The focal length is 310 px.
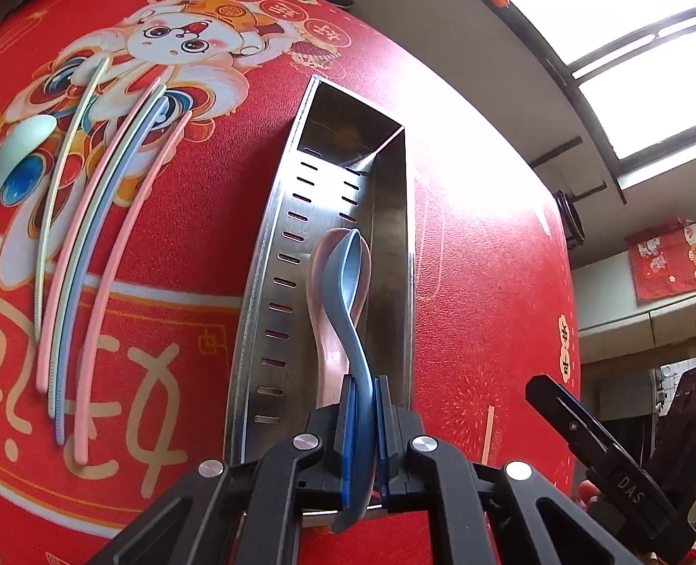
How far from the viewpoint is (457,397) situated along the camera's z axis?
22.8 cm

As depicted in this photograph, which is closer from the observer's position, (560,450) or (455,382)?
(455,382)

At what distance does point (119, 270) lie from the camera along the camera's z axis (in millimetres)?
130

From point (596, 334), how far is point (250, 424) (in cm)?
181.8

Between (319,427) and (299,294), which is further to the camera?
(299,294)

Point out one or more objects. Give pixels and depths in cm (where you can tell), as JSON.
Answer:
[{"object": "long steel utensil tray", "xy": [265, 271]}, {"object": "pink spoon", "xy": [328, 341], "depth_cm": 13.7}, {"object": "mint spoon", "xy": [11, 141]}, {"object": "blue spoon", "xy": [348, 282], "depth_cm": 14.1}]

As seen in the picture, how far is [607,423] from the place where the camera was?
208.6 centimetres

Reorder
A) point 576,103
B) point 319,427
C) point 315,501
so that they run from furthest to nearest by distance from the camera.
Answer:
point 576,103 > point 319,427 > point 315,501

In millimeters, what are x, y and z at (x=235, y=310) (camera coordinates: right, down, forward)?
(-62, 15, 160)

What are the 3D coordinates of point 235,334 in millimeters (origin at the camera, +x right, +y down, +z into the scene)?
(-61, 27, 156)

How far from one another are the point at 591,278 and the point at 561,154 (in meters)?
0.80

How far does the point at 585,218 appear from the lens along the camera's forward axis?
135.7 cm

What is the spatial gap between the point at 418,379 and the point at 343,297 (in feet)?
0.38

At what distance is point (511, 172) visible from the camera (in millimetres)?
469

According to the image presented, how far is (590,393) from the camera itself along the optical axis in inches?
90.65

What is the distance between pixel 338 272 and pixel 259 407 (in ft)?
0.27

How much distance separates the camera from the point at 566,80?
0.87 metres

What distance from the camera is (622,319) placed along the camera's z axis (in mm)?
1135
